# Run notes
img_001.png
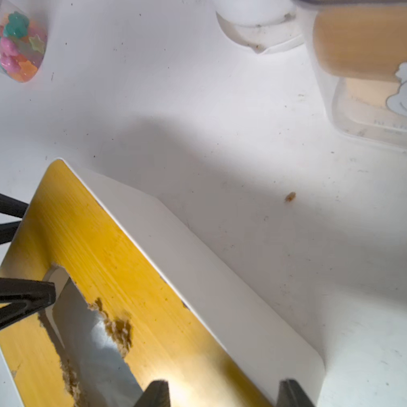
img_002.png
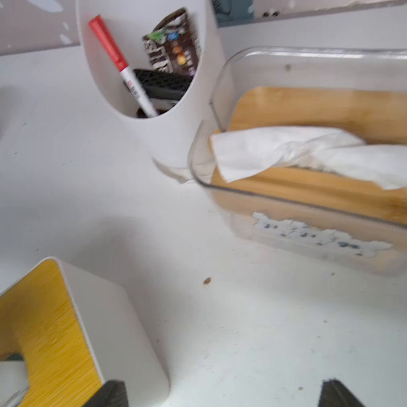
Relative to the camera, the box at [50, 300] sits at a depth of 20 cm.
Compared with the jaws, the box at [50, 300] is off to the left.
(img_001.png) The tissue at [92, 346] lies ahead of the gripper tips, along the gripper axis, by 5 cm.
